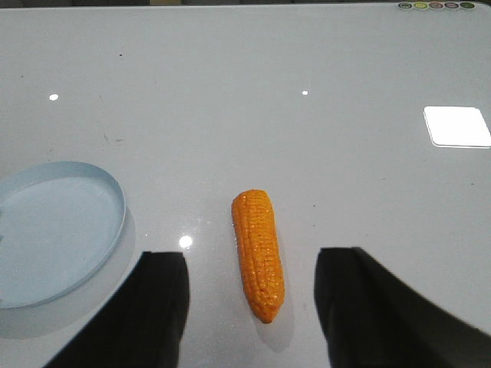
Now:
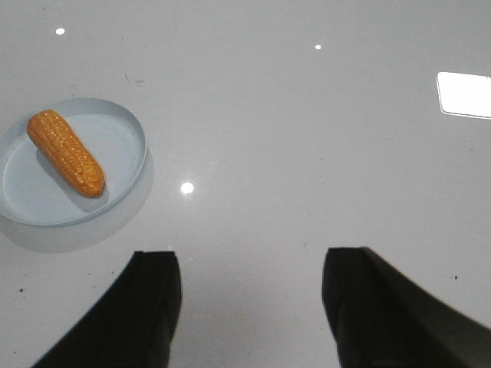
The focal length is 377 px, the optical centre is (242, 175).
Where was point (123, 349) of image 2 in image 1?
on the gripper
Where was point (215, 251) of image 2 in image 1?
[204, 319]
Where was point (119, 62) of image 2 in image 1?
[98, 123]
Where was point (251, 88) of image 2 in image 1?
[234, 137]
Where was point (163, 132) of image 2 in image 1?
[144, 190]
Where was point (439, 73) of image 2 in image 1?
[426, 108]
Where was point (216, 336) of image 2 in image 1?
out of view
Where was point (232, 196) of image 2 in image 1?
[220, 254]
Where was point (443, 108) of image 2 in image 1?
[434, 141]
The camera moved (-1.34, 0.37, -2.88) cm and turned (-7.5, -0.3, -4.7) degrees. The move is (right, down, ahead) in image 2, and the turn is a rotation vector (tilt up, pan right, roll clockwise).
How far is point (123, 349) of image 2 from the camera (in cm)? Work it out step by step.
Match in image 1: it moves with the camera, so can't triangulate
Depth by eye ≈ 7.3 cm
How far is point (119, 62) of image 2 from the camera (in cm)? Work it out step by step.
Match in image 1: (98, 123)
Lens distortion: small
Without the rotation = (98, 123) rotated by (7.5, 0.3, 4.7) degrees = (103, 60)
Parallax in x = 103 - 119 = -16 px
Pixels from centre = 103 - 242 = -139 px
Depth = (focal length · move right - pixels from centre · move ahead) / parallax = (377 · (-1.34) - (-139) · (-2.88)) / (-16) = (-505.18 - 400.32) / (-16) = -905.5 / (-16) = 56.6 cm
